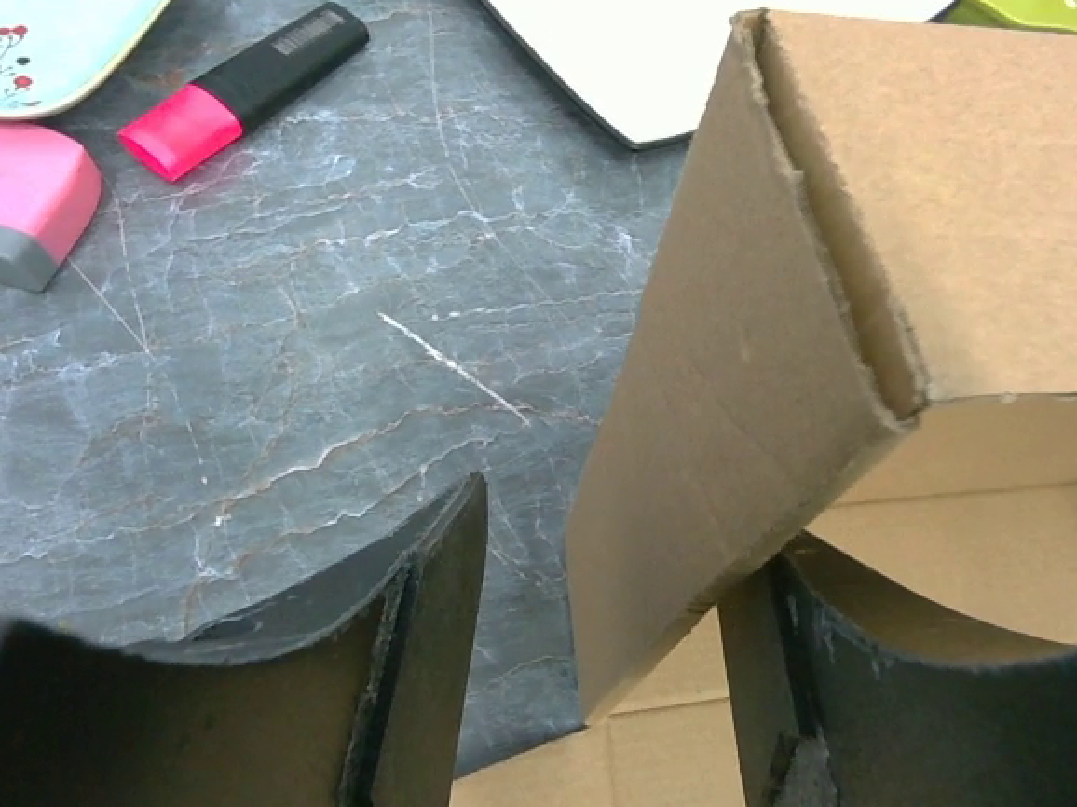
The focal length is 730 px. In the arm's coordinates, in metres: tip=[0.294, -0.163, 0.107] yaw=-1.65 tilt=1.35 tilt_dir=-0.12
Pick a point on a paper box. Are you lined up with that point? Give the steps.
Paper box: at (917, 321)
Spot straight below the gripper: (541, 591)
Error right in the picture ≈ 0.012 m
Error up in the picture ≈ -0.014 m, ignoring height (the point only appears above the landing spot because of the viewpoint)
Picture right, in the arm's axes = (cos(yaw), sin(yaw)) = (cos(-1.65), sin(-1.65)) = (-0.079, -0.997)
Picture up, in the arm's axes = (-sin(yaw), cos(yaw)) = (0.997, -0.079)
Move = error right × picture right + error up × picture up = 0.012 × (-0.079, -0.997) + (-0.014) × (0.997, -0.079) = (-0.015, -0.011) m
New position = tip + move = (0.294, -0.163) + (-0.015, -0.011) = (0.279, -0.174) m
Length of the move = √((-0.015)² + (-0.011)²) = 0.019 m
Lined up (within 0.02 m)? 0.019 < 0.02, so yes
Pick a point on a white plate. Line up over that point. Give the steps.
White plate: at (77, 6)
Spot straight below the gripper: (541, 591)
Error right in the picture ≈ -0.190 m
Error up in the picture ≈ 0.209 m
Picture right, in the arm's axes = (cos(yaw), sin(yaw)) = (cos(-1.65), sin(-1.65)) = (-0.079, -0.997)
Picture up, in the arm's axes = (-sin(yaw), cos(yaw)) = (0.997, -0.079)
Move = error right × picture right + error up × picture up = -0.190 × (-0.079, -0.997) + 0.209 × (0.997, -0.079) = (0.223, 0.173) m
New position = tip + move = (0.294, -0.163) + (0.223, 0.173) = (0.517, 0.010) m
Length of the move = √(0.223² + 0.173²) = 0.282 m
Lined up to begin with (within 0.02 m)? 0.282 ≥ 0.02, so no
